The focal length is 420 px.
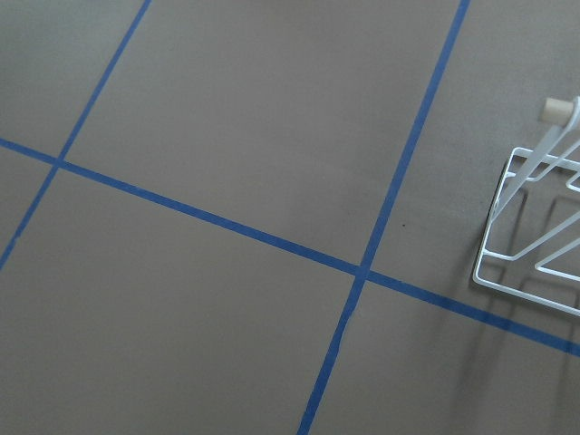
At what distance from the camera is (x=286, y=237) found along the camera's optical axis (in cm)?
42.3

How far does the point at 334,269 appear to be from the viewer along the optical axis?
1.318 feet

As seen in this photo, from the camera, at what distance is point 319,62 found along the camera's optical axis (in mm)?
480

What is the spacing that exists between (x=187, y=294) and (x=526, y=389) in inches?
12.41

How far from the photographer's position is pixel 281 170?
0.447 m

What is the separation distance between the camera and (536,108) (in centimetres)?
40.9

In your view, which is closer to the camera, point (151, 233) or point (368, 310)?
point (368, 310)

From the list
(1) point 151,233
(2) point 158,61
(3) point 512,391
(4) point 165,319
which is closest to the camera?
(3) point 512,391

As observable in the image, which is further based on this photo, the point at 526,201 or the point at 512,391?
the point at 526,201

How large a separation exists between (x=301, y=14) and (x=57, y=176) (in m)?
0.355

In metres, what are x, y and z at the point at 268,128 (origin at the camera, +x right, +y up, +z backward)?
(-0.025, 0.098, -0.467)

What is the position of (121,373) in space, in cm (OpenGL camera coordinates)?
(-16.8, -15.6, -41.5)

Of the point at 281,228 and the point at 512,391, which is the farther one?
the point at 281,228

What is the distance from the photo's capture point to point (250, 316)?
15.96 inches

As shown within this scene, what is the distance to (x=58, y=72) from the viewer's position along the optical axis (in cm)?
56.5

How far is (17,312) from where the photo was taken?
1.517ft

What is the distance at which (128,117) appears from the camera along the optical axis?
514 mm

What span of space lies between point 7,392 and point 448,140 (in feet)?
1.712

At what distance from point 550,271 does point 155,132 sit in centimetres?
43.2

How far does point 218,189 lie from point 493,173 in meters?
0.277

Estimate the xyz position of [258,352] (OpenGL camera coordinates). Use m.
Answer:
(-0.030, -0.128, -0.393)

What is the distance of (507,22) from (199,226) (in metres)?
0.393

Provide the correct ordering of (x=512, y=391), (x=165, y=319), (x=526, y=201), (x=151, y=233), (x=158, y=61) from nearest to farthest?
1. (x=512, y=391)
2. (x=526, y=201)
3. (x=165, y=319)
4. (x=151, y=233)
5. (x=158, y=61)
